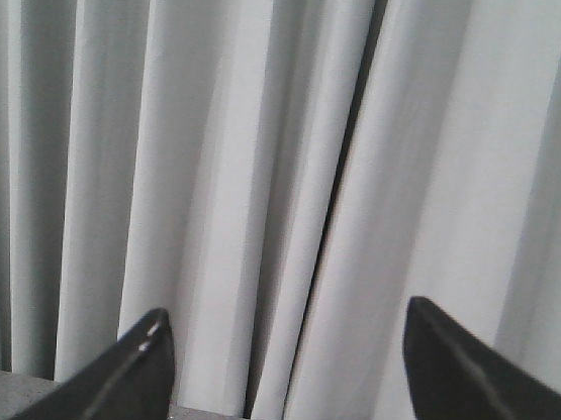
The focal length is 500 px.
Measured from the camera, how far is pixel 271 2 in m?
0.562

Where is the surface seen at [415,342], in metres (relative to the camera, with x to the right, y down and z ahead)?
(0.028, 0.028, 0.104)

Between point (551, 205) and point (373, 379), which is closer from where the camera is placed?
point (551, 205)

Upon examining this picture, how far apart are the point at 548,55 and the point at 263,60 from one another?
317 mm

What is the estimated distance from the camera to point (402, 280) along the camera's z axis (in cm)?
66.1

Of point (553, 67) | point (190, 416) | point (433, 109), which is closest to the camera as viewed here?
point (553, 67)

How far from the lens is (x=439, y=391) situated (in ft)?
0.303

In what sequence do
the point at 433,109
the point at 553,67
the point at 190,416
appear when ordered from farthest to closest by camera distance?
1. the point at 190,416
2. the point at 433,109
3. the point at 553,67

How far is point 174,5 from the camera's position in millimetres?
589

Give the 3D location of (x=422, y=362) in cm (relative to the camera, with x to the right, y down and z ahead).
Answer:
(2.9, 3.1, 10.1)

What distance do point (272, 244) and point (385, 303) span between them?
16.8 centimetres

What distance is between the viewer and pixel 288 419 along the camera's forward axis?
26.36 inches

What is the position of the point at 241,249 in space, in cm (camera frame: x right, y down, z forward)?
(-4.9, 5.0, 62.2)

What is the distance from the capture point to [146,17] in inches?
24.25

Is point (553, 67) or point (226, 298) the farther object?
point (226, 298)

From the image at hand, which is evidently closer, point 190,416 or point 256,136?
point 256,136

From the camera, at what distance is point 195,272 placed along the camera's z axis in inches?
26.76

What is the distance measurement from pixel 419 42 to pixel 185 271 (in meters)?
0.420

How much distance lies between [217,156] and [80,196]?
0.628 ft

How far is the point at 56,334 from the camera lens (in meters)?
0.734

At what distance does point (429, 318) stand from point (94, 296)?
2.235 ft

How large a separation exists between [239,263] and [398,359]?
257mm

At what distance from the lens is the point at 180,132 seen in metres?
0.639
